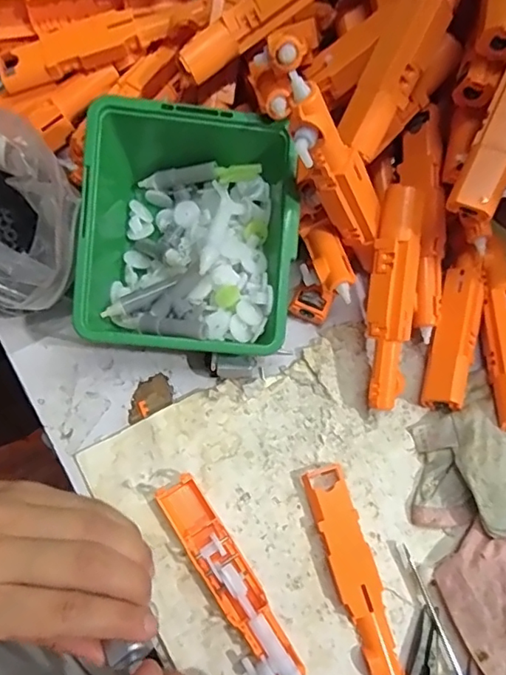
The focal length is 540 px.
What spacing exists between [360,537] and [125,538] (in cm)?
13.1

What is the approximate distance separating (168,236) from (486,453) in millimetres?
216

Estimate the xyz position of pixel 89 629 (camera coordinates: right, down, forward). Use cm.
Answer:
(-6.6, 11.8, 20.6)

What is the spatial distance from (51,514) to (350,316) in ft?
0.666

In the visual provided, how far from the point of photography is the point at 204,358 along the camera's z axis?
1.053 ft

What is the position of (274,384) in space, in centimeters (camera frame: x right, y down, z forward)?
(1.3, 2.9, 31.9)

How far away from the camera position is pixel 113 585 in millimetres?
212

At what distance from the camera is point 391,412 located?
12.41 inches

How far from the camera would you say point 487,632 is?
0.267 metres

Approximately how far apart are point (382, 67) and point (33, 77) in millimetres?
194

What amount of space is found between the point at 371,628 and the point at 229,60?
0.309 meters

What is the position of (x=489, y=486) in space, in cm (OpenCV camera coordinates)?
(12.8, 8.1, 28.1)

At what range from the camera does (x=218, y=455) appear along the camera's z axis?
1.002 feet

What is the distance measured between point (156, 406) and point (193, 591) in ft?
0.349

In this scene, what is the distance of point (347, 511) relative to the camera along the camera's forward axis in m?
0.288

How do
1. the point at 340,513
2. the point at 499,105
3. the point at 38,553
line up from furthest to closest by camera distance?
1. the point at 340,513
2. the point at 499,105
3. the point at 38,553

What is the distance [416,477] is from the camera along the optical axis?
304 mm

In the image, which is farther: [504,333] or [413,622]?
[504,333]

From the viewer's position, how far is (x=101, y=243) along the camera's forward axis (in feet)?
1.092

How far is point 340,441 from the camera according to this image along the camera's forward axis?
0.309 metres

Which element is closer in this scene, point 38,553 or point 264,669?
point 38,553

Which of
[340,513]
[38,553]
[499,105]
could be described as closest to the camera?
[38,553]

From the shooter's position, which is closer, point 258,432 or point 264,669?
point 264,669
